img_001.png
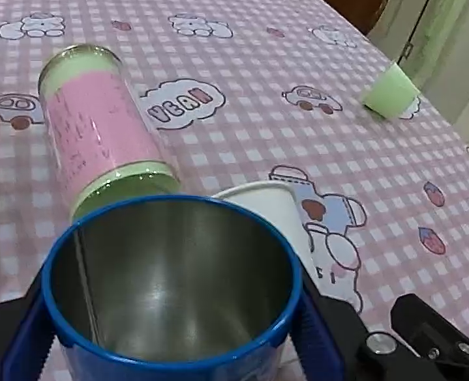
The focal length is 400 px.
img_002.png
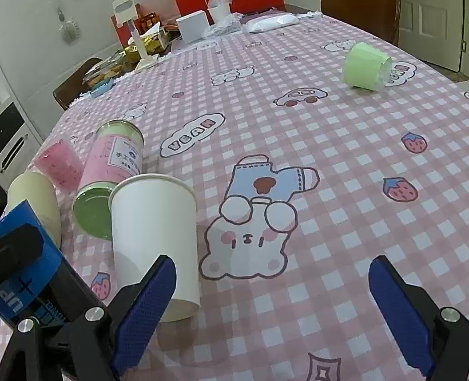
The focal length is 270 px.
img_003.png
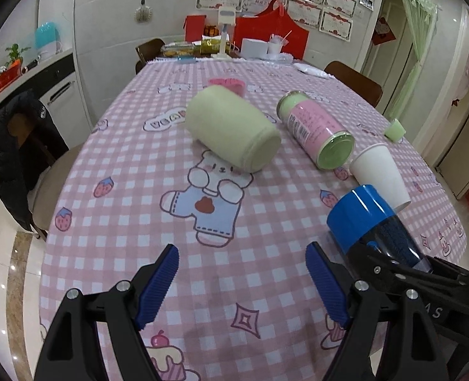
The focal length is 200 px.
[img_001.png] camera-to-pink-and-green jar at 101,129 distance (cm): 20.7
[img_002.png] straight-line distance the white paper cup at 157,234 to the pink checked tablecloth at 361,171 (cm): 17.4
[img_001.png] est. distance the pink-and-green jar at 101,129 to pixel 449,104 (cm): 236.6
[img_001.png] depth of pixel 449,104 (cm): 209.2
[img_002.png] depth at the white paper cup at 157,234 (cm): 16.8
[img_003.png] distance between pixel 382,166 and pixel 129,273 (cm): 30.4
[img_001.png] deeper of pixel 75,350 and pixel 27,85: pixel 27,85
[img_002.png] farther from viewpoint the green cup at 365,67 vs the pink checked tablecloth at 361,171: green cup
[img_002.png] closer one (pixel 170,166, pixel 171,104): pixel 170,166
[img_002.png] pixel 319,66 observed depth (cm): 39.2
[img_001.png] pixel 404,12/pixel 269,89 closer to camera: pixel 269,89
